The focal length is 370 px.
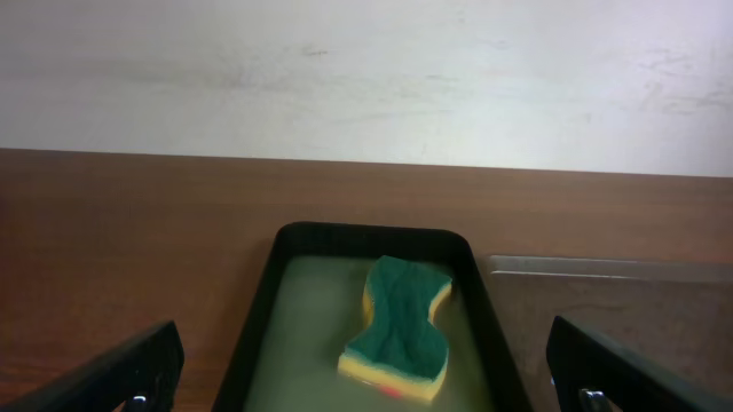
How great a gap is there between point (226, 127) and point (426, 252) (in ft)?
1.274

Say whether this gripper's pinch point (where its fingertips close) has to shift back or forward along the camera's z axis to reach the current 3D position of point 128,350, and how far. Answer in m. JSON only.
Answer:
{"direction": "back", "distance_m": 0.020}

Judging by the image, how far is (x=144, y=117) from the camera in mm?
571

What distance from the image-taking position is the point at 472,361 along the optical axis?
11.46 inches

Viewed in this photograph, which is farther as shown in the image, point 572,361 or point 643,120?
point 643,120

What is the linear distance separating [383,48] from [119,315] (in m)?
0.463

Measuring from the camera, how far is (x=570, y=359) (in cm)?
8.5

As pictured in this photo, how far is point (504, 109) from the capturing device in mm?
602

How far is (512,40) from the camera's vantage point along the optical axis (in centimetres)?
55.2

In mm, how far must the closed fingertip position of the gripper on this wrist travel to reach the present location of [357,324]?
229

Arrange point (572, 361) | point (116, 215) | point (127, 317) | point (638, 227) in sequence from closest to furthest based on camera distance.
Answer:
point (572, 361), point (127, 317), point (116, 215), point (638, 227)

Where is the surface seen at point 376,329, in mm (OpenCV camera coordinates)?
(7, 91, 277)

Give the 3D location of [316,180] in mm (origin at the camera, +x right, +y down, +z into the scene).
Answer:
(-76, -39, 554)

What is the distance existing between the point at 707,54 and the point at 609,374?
753 millimetres

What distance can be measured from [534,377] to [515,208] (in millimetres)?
286

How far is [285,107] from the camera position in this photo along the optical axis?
1.897ft

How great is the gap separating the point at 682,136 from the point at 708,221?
0.187 meters

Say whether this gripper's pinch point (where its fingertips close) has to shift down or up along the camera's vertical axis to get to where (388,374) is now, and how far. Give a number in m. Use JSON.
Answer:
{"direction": "down", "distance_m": 0.080}

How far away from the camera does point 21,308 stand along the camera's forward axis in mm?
306

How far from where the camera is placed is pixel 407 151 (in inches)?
24.73

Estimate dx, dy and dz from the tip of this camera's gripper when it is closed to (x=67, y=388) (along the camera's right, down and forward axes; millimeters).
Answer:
(-49, -3, -33)

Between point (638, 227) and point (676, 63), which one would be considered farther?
point (676, 63)

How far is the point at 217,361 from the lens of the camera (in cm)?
27.6

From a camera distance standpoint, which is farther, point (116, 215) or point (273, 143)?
point (273, 143)

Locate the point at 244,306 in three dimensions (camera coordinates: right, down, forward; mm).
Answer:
(-108, 88, 326)

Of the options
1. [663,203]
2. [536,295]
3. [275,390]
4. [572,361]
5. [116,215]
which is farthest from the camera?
[663,203]

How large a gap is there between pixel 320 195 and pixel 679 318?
16.45 inches
